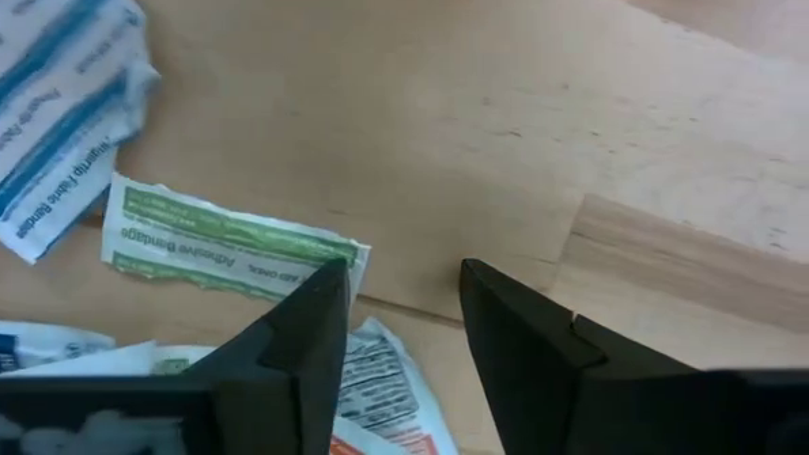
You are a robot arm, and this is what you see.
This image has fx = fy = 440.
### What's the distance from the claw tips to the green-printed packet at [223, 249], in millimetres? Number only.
46

